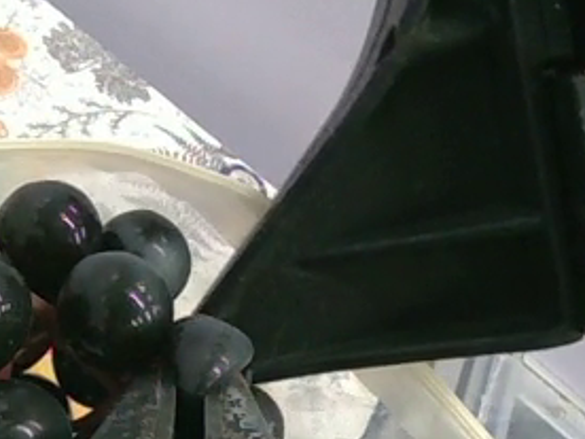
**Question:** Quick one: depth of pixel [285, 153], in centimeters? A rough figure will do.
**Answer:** 73

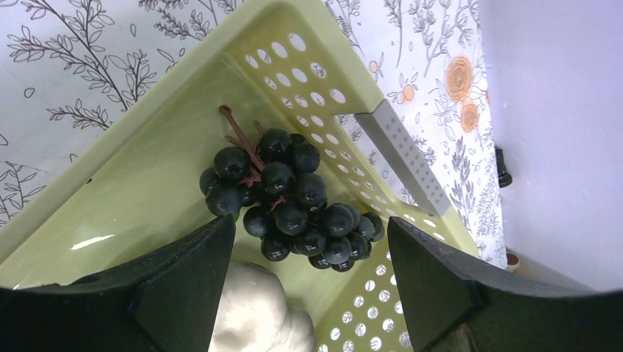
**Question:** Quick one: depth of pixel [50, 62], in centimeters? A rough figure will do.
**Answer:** 14

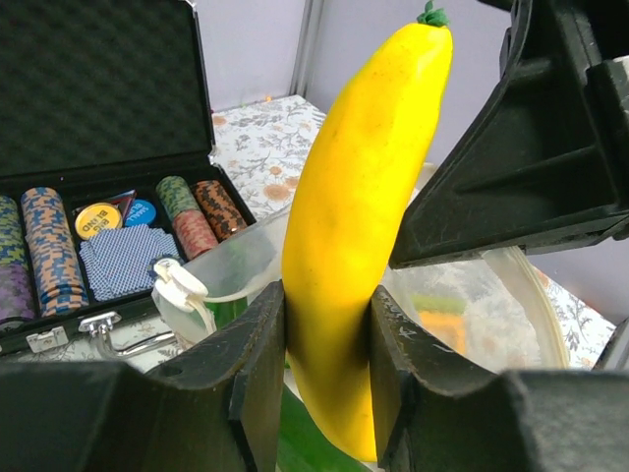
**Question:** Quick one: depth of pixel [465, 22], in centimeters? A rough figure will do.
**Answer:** 62

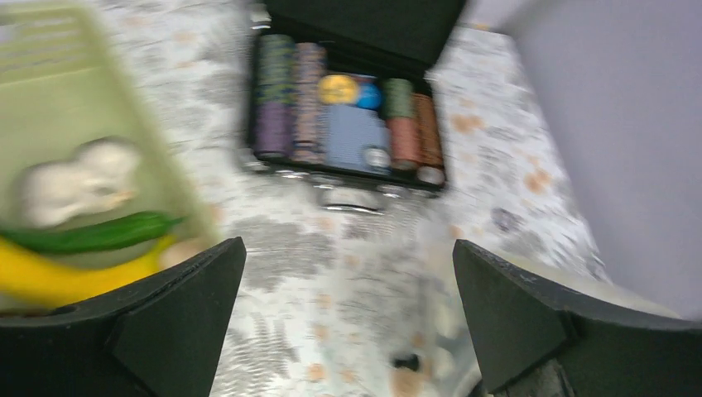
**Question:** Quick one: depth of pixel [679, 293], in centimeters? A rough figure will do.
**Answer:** 62

